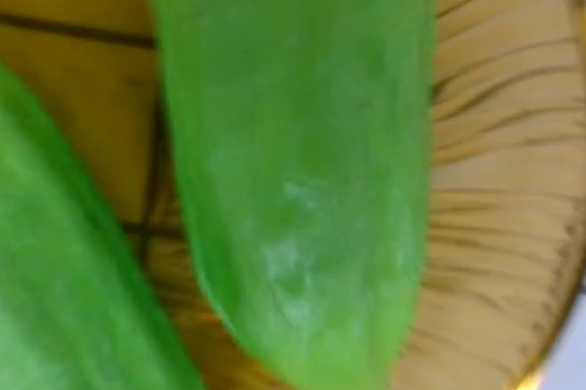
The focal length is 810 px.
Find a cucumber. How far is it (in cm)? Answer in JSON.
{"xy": [297, 12], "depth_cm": 12.3}
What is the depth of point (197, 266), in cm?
14.8
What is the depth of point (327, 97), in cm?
12.9
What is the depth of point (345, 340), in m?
0.150
